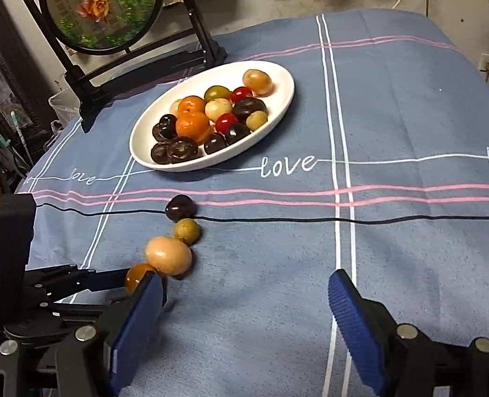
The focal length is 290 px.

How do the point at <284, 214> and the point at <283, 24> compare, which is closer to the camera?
point at <284, 214>

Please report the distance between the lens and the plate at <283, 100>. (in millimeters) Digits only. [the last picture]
367

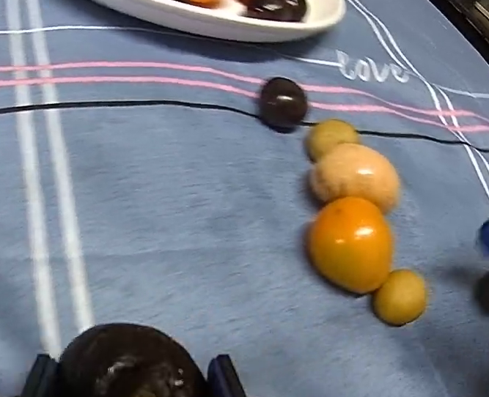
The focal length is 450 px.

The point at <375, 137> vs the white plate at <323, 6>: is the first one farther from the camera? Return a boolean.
False

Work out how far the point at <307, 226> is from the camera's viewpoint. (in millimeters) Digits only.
219

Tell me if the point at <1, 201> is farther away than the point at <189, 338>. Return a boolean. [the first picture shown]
False

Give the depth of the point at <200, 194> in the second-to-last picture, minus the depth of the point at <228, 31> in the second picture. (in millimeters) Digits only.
73

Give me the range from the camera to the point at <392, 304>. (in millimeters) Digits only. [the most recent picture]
193

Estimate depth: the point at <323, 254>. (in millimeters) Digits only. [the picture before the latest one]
233

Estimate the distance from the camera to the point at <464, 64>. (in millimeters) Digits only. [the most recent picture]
446

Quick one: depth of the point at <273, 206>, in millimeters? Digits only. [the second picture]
219

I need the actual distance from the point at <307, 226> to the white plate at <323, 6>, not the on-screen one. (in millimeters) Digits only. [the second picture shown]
217

